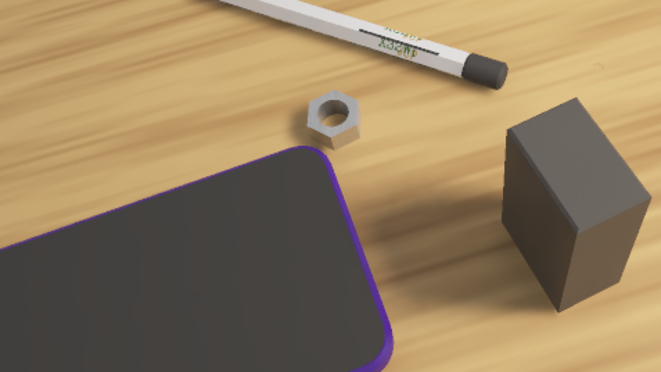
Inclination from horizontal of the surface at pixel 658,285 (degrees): 0 deg
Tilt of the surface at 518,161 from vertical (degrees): 1 deg
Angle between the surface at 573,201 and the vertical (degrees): 90 deg
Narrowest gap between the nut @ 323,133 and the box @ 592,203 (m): 0.054 metres
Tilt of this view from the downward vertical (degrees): 30 deg
